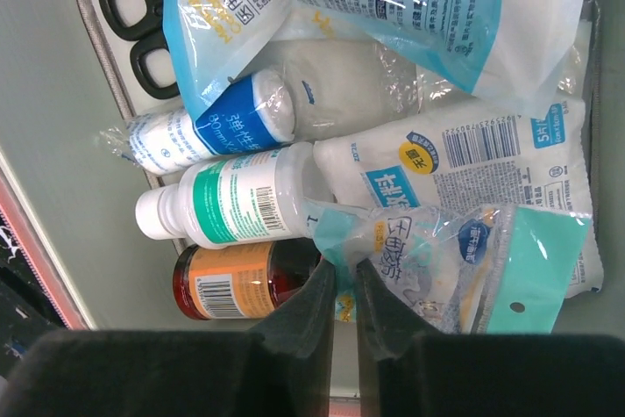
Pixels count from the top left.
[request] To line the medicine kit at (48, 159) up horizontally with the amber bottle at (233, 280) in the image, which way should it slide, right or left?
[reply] Right
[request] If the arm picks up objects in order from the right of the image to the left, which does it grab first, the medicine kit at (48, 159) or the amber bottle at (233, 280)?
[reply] The amber bottle
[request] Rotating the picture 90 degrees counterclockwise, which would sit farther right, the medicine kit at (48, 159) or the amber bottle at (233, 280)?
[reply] The amber bottle
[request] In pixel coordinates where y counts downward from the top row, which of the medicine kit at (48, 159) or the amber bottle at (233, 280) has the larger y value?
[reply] The amber bottle
